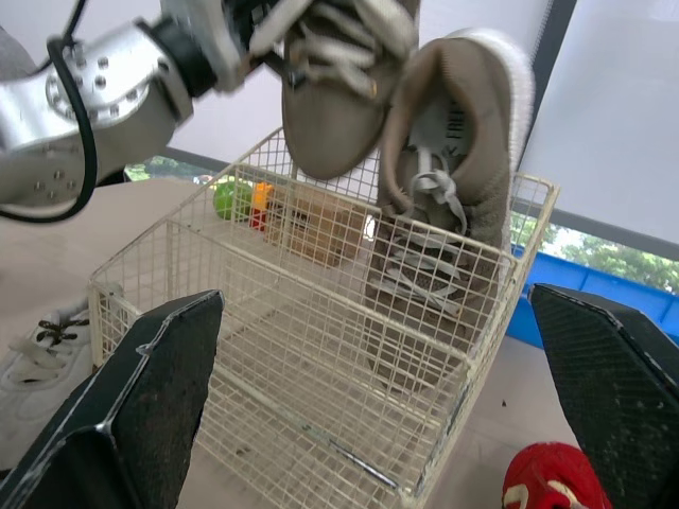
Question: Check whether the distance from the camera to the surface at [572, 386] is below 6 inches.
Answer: yes

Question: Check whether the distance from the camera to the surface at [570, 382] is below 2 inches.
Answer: no

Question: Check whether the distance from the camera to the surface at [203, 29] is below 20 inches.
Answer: yes

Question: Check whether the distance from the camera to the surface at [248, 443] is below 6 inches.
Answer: no

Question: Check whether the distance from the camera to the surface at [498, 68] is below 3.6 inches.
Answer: no

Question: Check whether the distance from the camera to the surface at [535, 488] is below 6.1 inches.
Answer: no

